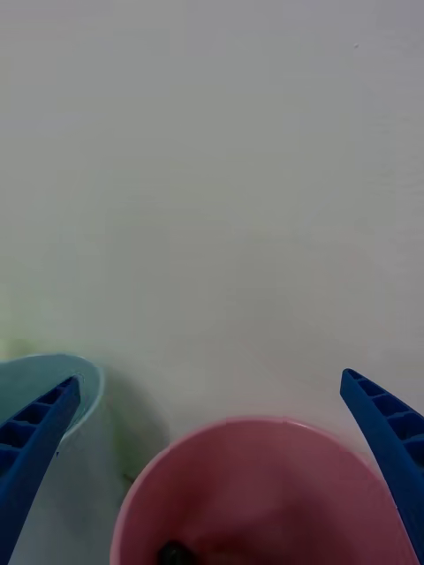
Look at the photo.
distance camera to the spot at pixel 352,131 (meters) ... 0.188
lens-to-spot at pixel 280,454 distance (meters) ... 0.265
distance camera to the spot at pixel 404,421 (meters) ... 0.107
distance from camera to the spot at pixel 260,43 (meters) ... 0.197
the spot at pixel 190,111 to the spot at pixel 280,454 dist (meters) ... 0.258
